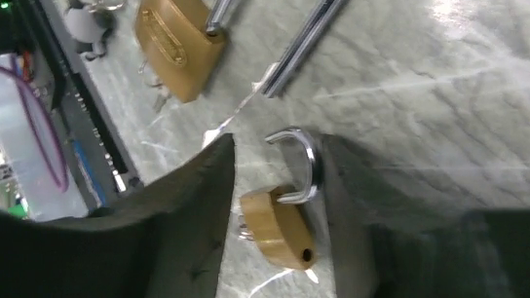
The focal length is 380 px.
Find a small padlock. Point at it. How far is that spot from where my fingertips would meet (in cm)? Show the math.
Where the fingertips would meet: at (277, 144), depth ≈ 14.9 cm
Small padlock: at (277, 225), depth ≈ 16.2 cm
Forward = object depth - fingertip depth = 16.2 - 14.9 = 1.3 cm
Right of the fingertips ≈ -0.1 cm
Down from the fingertips ≈ 3.6 cm
Distance = √(forward² + right² + down²) = √(1.3² + (-0.1)² + 3.6²) = 3.8 cm
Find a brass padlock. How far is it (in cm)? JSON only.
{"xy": [181, 54], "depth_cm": 18.0}
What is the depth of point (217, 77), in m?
0.19
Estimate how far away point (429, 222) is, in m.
0.07
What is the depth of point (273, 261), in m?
0.17
